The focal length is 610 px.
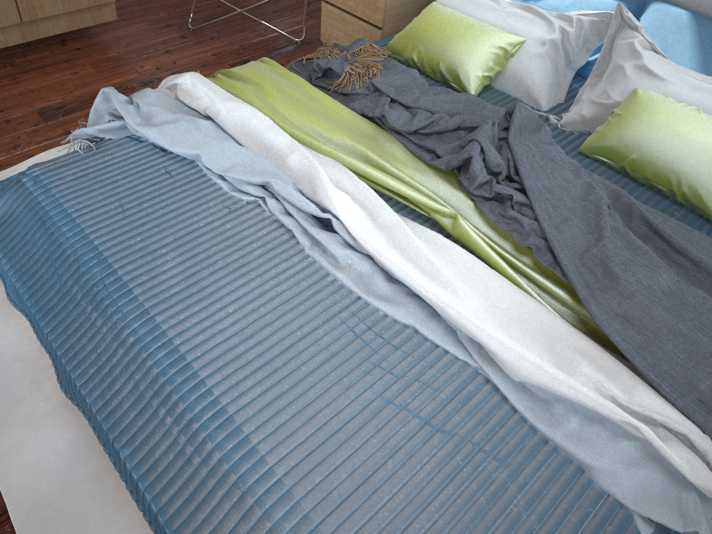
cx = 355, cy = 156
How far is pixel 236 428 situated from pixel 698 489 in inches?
33.9

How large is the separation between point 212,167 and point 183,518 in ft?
2.98

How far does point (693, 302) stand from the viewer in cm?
134

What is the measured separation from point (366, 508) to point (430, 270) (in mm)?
559

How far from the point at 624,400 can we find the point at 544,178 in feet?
2.06

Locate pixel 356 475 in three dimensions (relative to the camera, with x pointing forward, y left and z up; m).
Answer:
(1.12, 0.00, -0.59)

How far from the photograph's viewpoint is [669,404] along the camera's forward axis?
1.16 m

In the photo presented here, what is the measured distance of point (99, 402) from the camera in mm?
1294

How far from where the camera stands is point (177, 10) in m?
3.45

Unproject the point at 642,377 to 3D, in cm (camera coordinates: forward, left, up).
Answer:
(126, -59, -46)

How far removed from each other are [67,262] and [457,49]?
58.3 inches

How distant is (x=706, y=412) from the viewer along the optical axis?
1149 millimetres

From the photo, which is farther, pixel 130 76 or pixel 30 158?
pixel 130 76

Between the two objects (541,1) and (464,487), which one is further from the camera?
(541,1)

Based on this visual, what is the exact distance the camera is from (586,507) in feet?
3.61

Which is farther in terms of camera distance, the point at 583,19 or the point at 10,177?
the point at 583,19

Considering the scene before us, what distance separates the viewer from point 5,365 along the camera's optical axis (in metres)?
1.59

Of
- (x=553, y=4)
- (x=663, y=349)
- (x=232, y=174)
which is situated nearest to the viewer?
(x=663, y=349)

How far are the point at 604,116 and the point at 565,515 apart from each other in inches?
51.4

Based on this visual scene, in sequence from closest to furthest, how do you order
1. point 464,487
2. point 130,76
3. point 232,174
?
point 464,487 < point 232,174 < point 130,76

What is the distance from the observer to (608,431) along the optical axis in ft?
3.78

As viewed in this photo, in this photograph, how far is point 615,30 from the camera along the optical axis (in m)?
2.17

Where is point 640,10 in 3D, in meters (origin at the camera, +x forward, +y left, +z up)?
(2.41, -1.13, 0.58)
